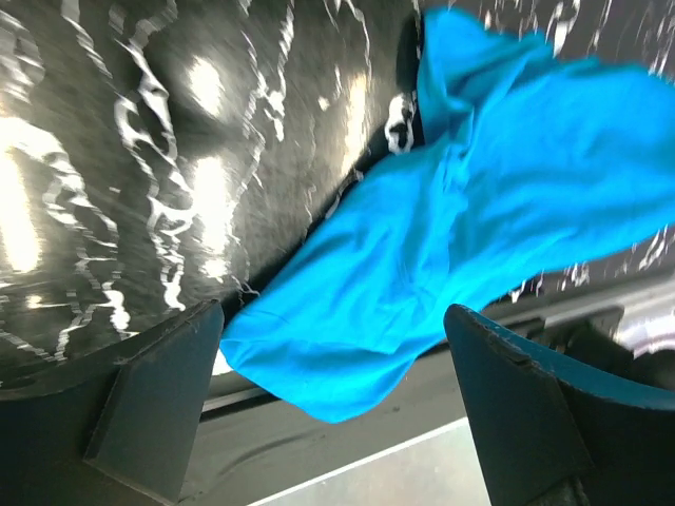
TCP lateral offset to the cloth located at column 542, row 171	160 mm right.
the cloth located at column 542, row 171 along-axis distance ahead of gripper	178 mm.
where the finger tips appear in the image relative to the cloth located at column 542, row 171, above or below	Below.
